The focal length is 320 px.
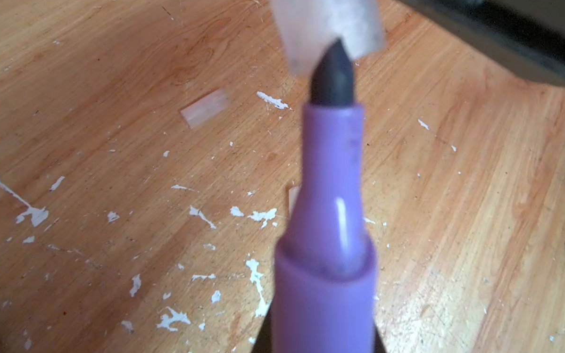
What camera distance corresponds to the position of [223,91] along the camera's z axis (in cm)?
26.4

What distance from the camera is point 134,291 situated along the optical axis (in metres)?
0.220

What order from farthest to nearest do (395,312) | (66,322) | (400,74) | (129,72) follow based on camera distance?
1. (400,74)
2. (129,72)
3. (395,312)
4. (66,322)

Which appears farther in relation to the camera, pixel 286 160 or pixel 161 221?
pixel 286 160

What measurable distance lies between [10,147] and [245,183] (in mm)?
160

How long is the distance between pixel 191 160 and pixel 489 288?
0.244 metres

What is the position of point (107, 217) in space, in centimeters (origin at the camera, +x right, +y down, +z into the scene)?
(-11.5, 2.3, 22.9)

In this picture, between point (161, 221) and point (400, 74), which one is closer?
point (161, 221)

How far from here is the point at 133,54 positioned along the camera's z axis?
0.263 meters

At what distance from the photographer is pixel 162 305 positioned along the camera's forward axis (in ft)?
0.720

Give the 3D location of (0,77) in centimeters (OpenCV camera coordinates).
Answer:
(-20.6, -7.0, 24.6)

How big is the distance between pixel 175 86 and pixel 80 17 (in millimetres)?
100

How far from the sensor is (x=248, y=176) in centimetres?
24.7

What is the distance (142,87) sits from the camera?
0.256 meters

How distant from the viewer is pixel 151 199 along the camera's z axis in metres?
0.235

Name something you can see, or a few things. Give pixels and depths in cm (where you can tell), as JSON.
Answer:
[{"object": "loose cap", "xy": [204, 108], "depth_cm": 24.5}, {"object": "purple pen", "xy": [328, 242]}]

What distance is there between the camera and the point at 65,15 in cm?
26.5
